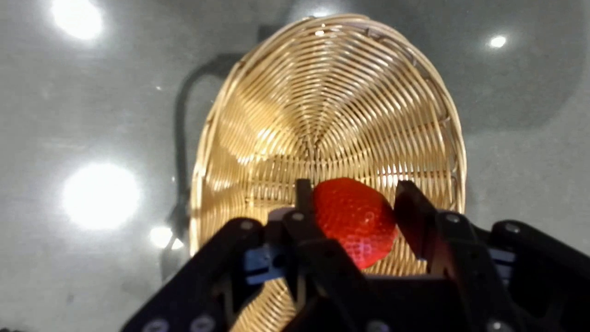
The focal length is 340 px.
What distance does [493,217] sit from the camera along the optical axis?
28.5 centimetres

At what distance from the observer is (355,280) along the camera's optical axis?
86 mm

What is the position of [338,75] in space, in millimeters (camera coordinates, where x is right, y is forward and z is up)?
(28, 223, 60)

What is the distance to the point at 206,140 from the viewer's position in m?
0.17

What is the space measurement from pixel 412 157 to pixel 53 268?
0.24 metres

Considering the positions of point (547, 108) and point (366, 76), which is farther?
point (547, 108)

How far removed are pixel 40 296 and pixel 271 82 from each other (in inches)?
7.57

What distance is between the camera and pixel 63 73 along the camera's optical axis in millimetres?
200

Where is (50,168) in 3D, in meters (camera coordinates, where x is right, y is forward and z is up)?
(-0.147, 0.203, -0.002)

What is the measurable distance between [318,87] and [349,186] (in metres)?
0.09

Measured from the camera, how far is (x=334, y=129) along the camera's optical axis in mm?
242

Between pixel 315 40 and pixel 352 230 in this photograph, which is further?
pixel 315 40

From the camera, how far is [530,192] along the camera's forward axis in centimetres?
29.2

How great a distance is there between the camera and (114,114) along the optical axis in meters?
0.21

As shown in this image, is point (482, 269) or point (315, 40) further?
point (315, 40)

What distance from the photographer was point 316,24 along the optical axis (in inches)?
7.34

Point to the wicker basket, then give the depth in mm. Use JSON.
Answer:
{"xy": [323, 92], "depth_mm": 231}

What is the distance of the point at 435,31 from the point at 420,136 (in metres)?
0.09
